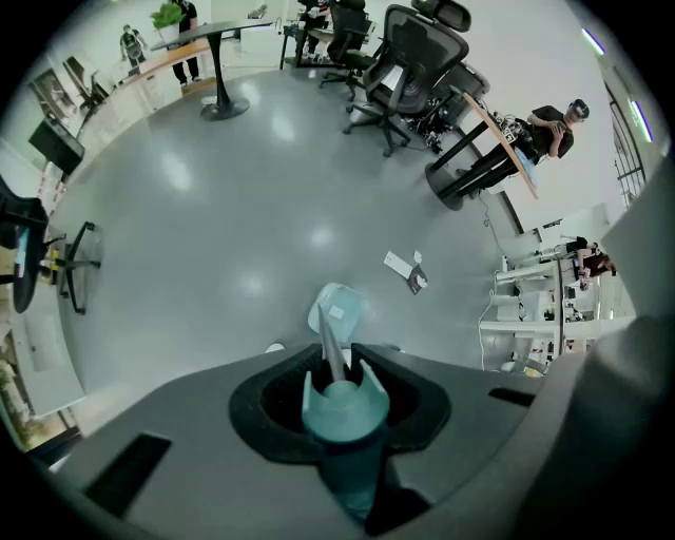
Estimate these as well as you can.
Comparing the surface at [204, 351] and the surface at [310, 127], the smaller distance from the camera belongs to the surface at [204, 351].
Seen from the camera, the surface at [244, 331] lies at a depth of 68 cm.
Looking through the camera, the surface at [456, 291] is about 114 cm away.
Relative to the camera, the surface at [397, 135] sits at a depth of 132 cm.
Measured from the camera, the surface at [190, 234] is 66 cm away.
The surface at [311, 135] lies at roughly 99 cm from the camera.
